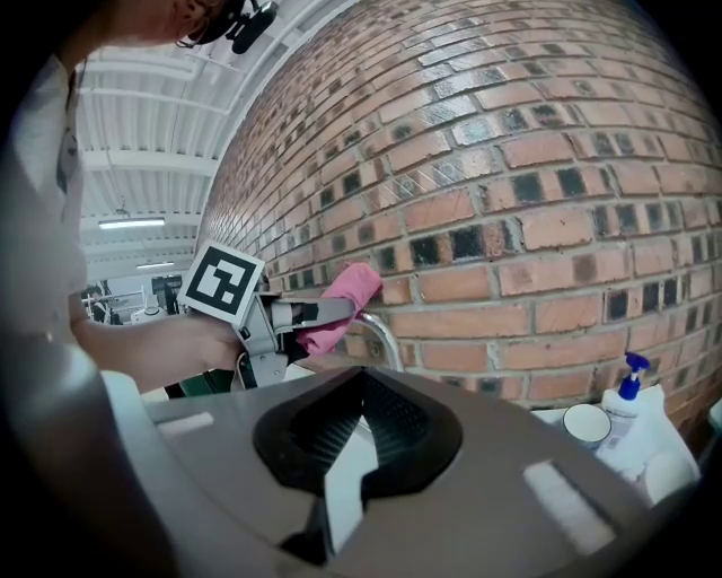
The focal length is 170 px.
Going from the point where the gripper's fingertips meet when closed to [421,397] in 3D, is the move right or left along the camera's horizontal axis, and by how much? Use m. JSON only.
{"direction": "right", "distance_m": 0.034}

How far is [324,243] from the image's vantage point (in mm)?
402

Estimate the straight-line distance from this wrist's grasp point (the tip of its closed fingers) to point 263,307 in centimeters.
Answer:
9.5

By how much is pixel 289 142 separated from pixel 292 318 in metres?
0.62

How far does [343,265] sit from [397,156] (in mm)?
248

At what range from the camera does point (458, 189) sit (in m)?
0.22

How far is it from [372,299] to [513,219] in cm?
27.7

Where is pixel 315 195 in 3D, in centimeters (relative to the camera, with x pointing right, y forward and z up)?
(-12.2, 40.3, 23.3)

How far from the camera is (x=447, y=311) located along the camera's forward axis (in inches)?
10.21

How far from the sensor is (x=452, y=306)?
0.831 ft

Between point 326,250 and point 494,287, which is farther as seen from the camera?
point 326,250

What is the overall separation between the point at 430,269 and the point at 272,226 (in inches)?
21.43

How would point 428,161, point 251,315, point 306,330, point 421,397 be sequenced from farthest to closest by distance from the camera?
point 428,161 → point 306,330 → point 251,315 → point 421,397

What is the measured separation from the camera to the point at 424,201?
0.26 m

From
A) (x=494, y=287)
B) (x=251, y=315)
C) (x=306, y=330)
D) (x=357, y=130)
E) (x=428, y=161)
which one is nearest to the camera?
(x=251, y=315)

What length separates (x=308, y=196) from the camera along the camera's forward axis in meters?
0.42

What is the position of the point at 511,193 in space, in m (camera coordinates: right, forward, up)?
(0.213, 0.179, 0.132)

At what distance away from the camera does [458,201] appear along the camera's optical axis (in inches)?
8.91

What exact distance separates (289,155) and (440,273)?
0.59 meters

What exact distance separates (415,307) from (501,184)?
240 mm

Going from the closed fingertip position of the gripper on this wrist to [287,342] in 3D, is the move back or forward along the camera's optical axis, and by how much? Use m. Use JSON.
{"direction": "forward", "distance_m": 0.077}

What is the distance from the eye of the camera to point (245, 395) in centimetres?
6.0

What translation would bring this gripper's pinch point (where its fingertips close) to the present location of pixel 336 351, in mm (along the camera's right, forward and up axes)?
(-61, 321, -120)

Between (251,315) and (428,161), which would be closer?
(251,315)

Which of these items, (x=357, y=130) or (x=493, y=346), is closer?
(x=493, y=346)

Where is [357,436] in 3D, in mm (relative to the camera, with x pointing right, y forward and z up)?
(-12, 285, -312)

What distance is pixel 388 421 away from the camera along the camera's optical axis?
78 millimetres
